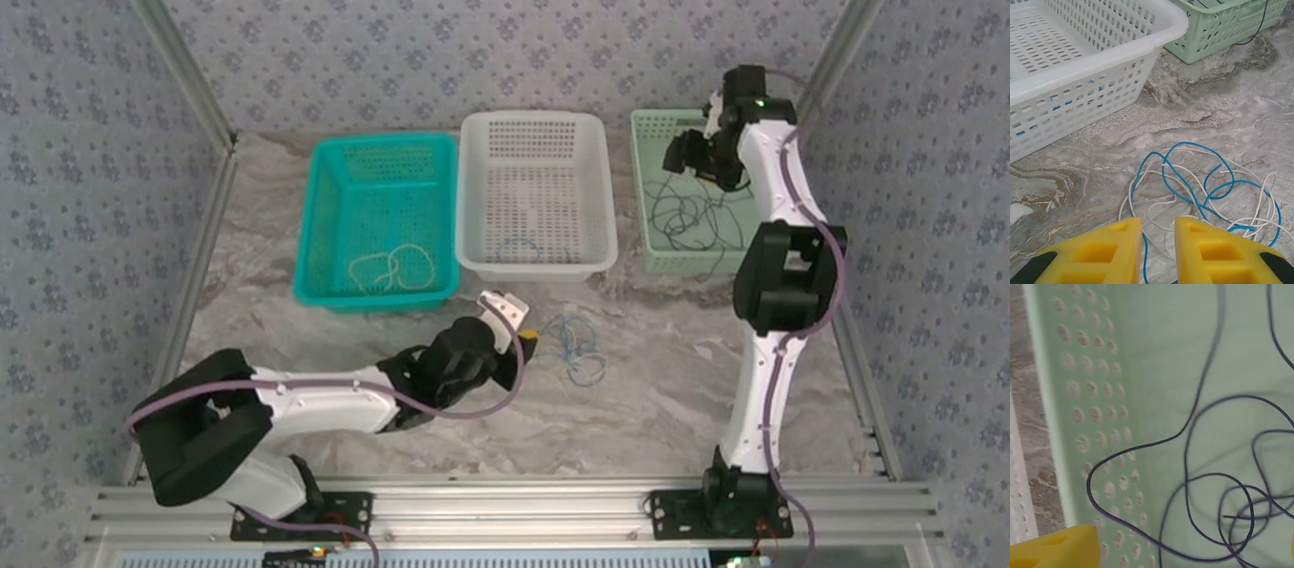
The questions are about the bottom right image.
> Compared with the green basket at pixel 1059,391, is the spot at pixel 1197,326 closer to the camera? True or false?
False.
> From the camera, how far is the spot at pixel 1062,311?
Roughly 168 mm.
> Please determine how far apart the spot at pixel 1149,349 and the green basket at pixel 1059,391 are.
Roughly 79 mm in a straight line.
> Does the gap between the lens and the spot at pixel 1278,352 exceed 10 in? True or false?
False.
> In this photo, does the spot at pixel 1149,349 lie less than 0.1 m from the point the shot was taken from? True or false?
False.
